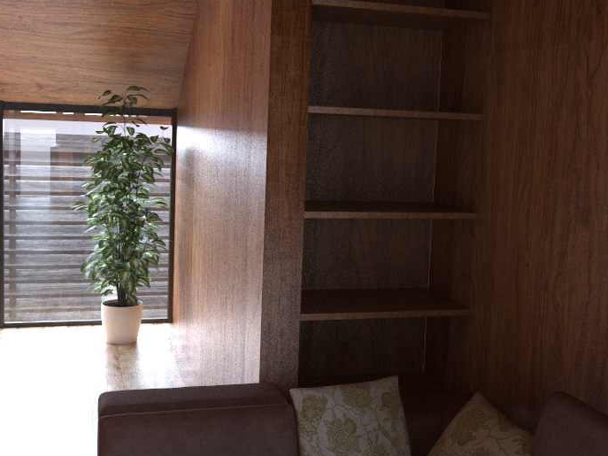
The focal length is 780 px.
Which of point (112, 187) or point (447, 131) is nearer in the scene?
point (447, 131)

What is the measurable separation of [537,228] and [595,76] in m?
0.55

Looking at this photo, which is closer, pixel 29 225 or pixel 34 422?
pixel 34 422

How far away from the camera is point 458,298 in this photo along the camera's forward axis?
3.17 meters

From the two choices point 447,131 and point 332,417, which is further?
point 447,131

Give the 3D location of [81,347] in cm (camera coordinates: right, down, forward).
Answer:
(-143, 77, 509)

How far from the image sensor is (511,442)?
2276 millimetres

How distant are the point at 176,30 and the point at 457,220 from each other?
2437mm

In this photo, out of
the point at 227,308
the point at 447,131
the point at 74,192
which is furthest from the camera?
the point at 74,192

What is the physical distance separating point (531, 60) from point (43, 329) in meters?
4.04

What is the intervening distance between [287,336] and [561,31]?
141cm

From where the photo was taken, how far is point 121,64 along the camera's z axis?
16.6 ft

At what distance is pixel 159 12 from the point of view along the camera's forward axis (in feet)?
15.1

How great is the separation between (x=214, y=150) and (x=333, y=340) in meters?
1.17

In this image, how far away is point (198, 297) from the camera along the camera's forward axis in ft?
14.6

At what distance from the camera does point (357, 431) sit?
2554 mm

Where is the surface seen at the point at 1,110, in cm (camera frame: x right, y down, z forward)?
(-203, -79, 530)

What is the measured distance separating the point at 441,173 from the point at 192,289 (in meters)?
1.95

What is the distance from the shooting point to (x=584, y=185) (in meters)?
2.36

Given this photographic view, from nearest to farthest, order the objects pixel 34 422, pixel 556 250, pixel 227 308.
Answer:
pixel 556 250, pixel 227 308, pixel 34 422

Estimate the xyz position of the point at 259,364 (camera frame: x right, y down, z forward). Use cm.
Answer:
(-16, 49, 286)

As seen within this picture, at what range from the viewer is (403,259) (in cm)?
341

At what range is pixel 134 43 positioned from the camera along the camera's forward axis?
4.87 meters
